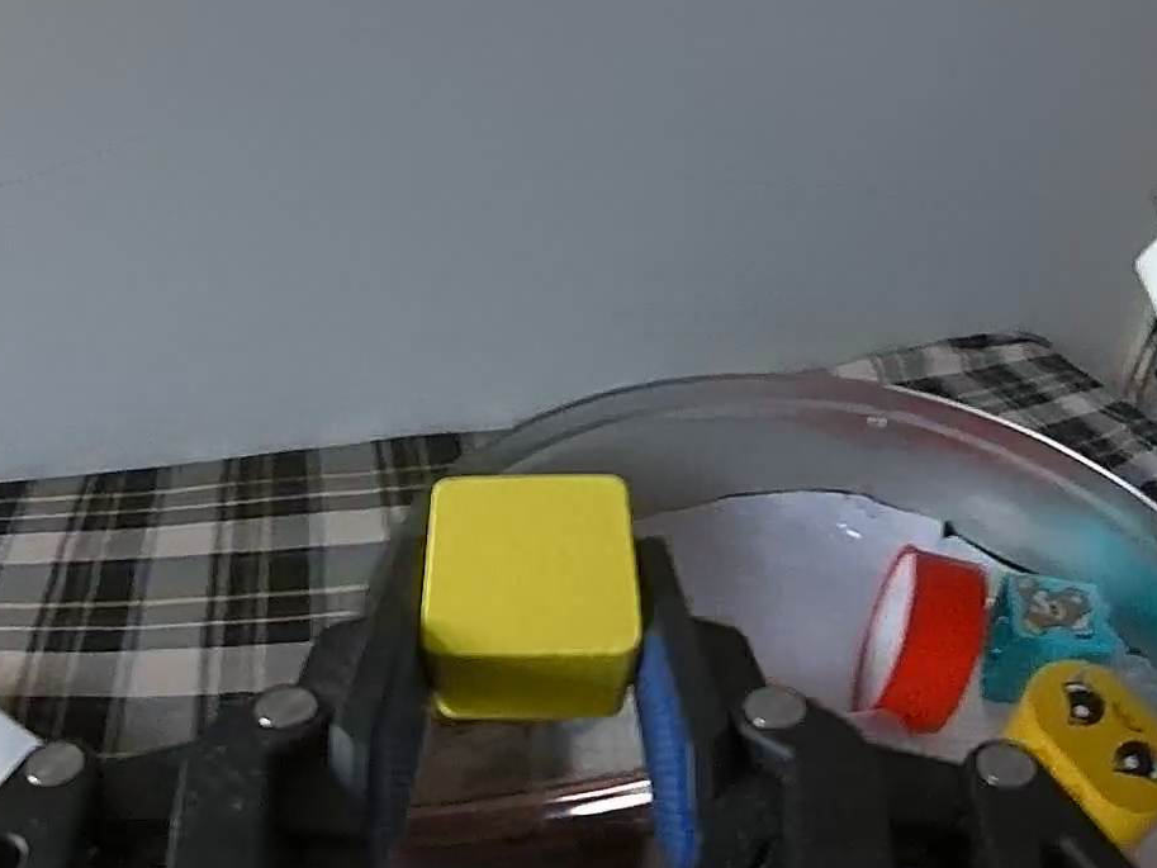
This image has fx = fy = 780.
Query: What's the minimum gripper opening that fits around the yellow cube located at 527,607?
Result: 2.8 centimetres.
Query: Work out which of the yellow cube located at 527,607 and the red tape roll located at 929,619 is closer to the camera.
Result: The yellow cube.
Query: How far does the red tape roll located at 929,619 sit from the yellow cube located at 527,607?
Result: 13.8 centimetres.
